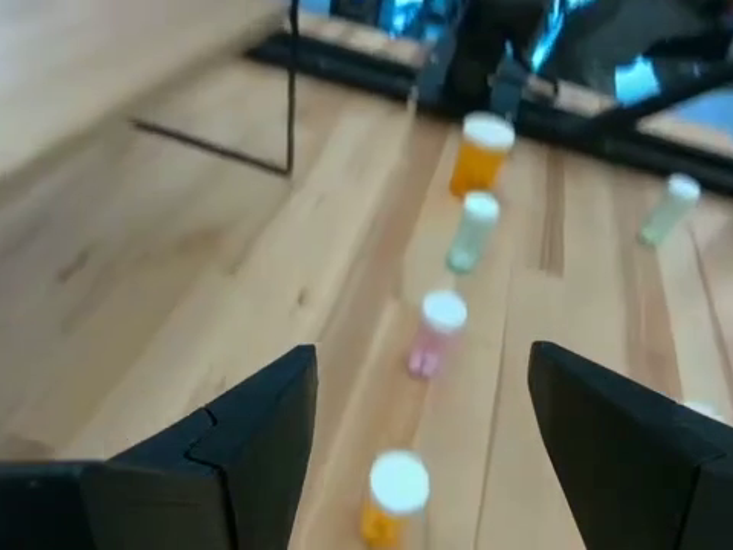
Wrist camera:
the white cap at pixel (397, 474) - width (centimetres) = 2.5
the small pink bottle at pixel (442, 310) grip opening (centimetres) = 2.2
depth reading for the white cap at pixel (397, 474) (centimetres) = 21.6
